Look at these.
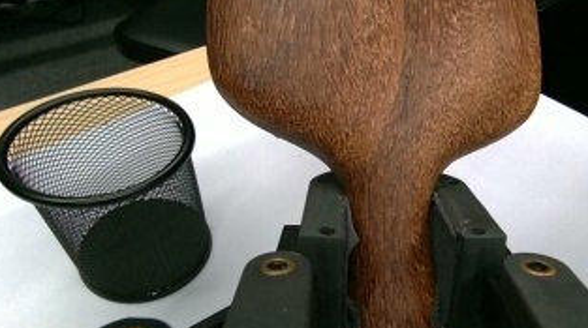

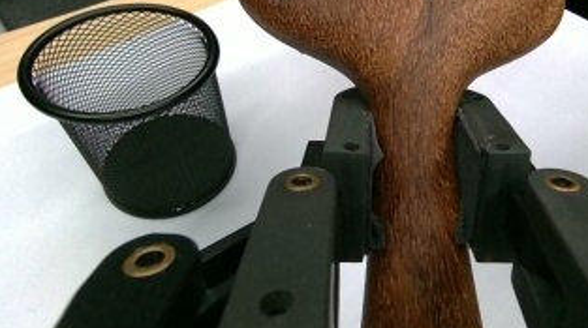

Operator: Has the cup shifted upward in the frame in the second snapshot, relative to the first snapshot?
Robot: yes
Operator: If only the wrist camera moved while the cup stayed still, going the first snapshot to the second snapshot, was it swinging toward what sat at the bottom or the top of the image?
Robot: the bottom
